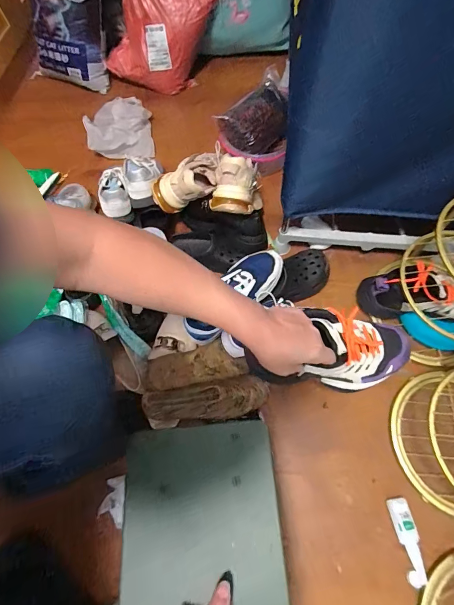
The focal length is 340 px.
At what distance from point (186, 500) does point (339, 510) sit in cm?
35.4

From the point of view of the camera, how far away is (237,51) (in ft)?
3.44

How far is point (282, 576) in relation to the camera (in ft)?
1.53

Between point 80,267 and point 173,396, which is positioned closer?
point 80,267

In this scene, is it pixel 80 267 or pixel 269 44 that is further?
pixel 269 44

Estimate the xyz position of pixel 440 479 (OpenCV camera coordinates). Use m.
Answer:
(0.400, 0.317, 0.696)

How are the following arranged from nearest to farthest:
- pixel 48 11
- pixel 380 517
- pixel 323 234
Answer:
pixel 380 517
pixel 323 234
pixel 48 11

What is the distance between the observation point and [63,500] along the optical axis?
28.12 inches

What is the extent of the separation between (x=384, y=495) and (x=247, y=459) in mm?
364

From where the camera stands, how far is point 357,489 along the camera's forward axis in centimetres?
71.4

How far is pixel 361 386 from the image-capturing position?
0.60 meters

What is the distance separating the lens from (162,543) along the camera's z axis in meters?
0.49

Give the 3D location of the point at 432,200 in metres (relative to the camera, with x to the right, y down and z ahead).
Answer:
(0.416, -0.215, 0.660)

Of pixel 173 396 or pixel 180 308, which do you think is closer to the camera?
pixel 180 308

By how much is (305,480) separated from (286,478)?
0.04 metres

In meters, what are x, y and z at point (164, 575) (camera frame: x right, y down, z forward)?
(-0.075, 0.319, 0.471)

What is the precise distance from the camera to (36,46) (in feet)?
3.25

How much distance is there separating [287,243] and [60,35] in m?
0.95

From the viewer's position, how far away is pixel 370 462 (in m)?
0.73

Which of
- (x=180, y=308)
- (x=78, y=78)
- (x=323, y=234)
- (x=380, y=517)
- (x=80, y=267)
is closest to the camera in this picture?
(x=80, y=267)

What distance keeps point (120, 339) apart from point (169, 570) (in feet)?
1.37

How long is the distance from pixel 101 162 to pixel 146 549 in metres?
0.97

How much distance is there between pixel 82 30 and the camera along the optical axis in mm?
923
